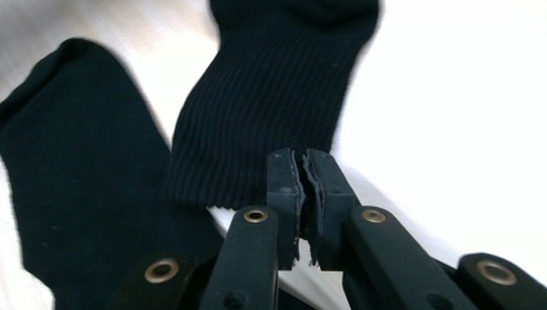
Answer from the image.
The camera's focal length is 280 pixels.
Input: Q: distance between the ribbed cuff @ 278,97 and the surface at 99,253? I need it in cm. Round it. Reply in plain English.
Output: Around 10 cm.
Input: Could you estimate how far the ribbed cuff @ 278,97 is from the camera? I need it in cm. Round it. Reply in plain English.
Output: The depth is 12 cm.
Input: From this vantage point, how far off is the surface at 225,159? I need it in cm. Round it. Reply in plain English.
Output: Somewhere near 12 cm.
Input: Figure out whether the surface at 336,20 or the surface at 275,140 is nearer the camera. Reply in plain English.
Output: The surface at 275,140, I think.
Input: Which sits further from the lens, the surface at 195,60 or the surface at 99,253? Reply in plain English.
Output: I'd go with the surface at 195,60.
Input: Give the depth of the surface at 301,32 relative to the camera. I need it in cm. Round it. Reply in plain English.
Output: 14 cm or so.
